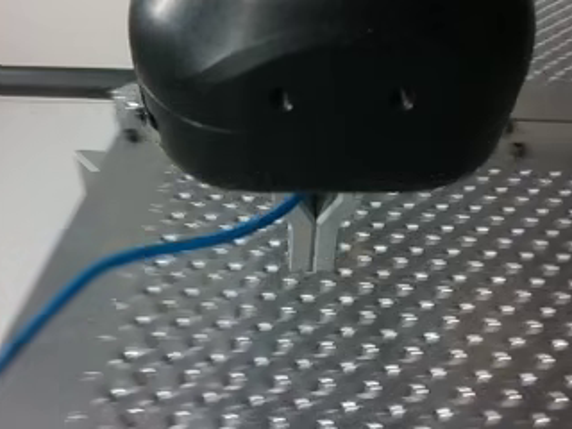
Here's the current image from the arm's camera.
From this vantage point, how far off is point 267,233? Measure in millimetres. About 315 mm.
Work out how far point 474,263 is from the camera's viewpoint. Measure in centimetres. About 29.9 cm.
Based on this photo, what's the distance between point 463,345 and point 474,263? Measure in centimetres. About 5.8 cm.
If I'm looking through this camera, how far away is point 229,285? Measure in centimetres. About 28.3 cm.
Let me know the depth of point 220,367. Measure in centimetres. About 24.4 cm.
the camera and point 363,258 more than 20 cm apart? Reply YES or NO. YES.
